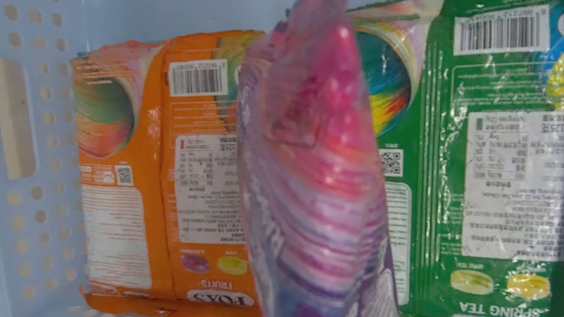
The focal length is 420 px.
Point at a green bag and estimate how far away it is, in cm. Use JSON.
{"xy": [512, 173], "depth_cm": 17.7}
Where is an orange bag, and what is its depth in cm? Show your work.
Position in the image: (152, 174)
Endpoints: (166, 41), (168, 316)
Size in pixels = √((168 - 166)² + (316 - 41)²) = 275 px
Physical size ≈ 15.8 cm
Distance = focal length · physical size / size in pixels = 420 · 15.8 / 275 = 24.1 cm
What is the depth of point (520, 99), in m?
0.17
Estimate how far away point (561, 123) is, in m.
0.17
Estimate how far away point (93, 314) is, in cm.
26.8
